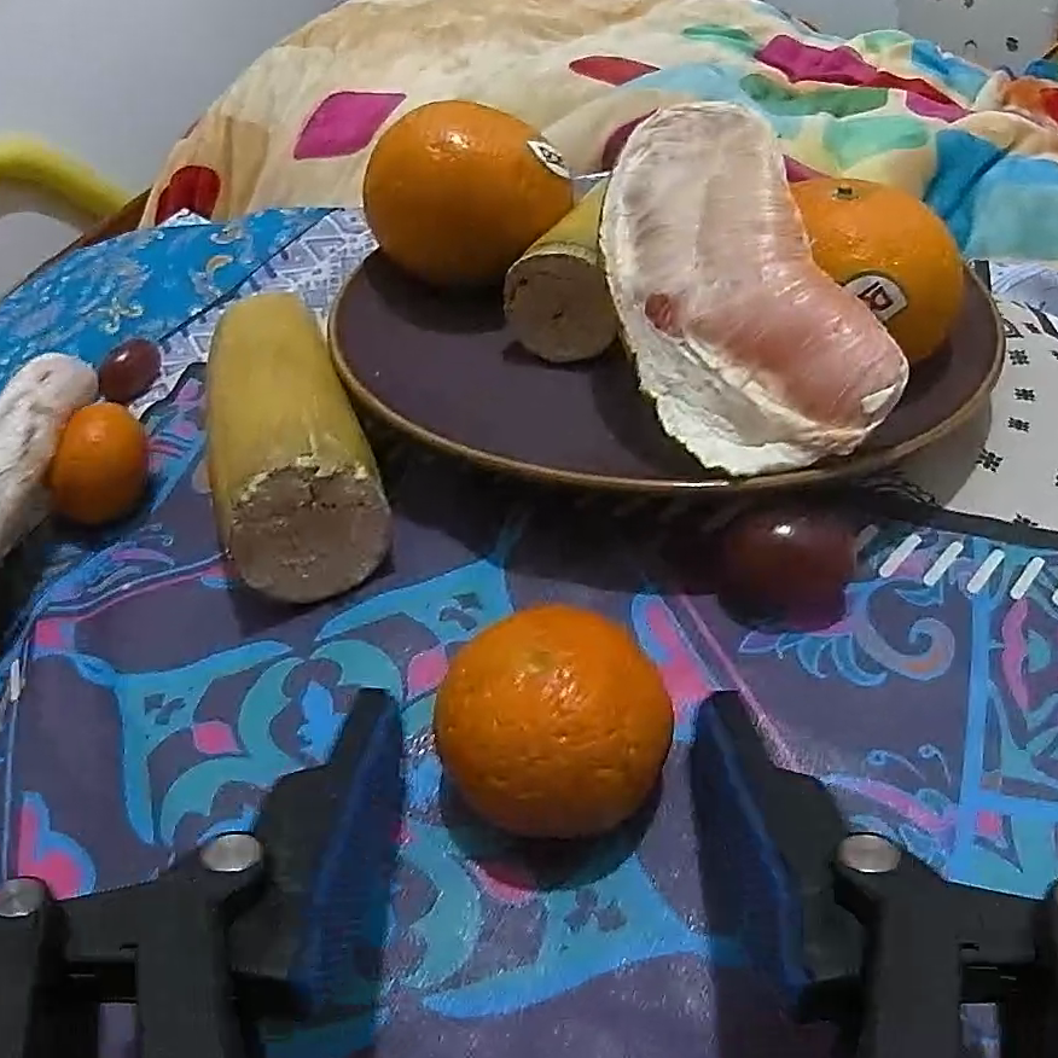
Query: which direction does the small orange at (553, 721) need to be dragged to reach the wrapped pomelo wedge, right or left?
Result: Right.
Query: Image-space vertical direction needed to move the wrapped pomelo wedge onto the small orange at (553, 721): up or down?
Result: Down.
